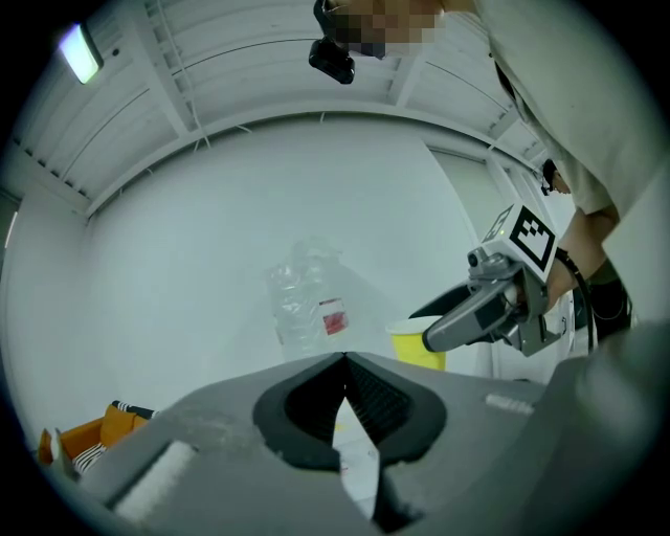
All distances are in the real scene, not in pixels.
The estimated distance from the point at 366,152 to the point at 200,289 is 1488 mm.
Relative to the camera, the point at 200,289 sits at a depth of 700 mm.
Taking depth into account, the point at 362,310 and the point at 349,148 are 1214 mm apart.
